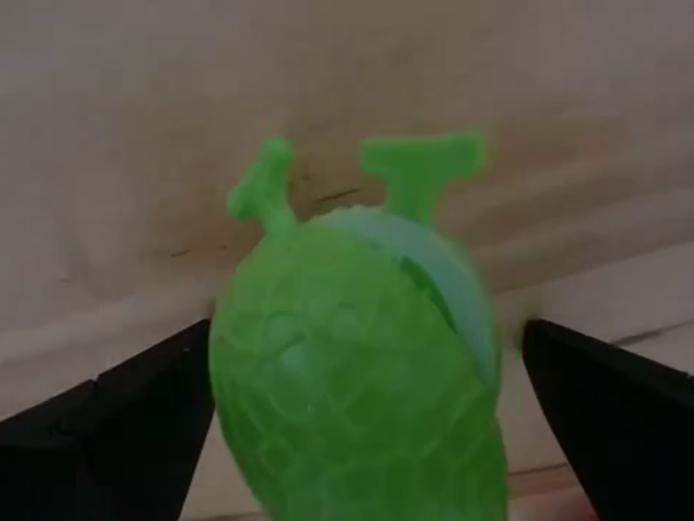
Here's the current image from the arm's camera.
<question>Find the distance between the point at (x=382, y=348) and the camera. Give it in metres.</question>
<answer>0.069 m</answer>
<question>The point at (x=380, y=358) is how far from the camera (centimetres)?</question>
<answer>6.9 cm</answer>
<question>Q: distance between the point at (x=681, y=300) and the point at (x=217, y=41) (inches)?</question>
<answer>4.6 in</answer>
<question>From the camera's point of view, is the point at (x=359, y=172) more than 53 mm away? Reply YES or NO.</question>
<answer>YES</answer>
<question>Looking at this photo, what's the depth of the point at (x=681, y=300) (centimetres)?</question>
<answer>11.1 cm</answer>
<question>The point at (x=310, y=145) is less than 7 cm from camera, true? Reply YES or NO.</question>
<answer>NO</answer>
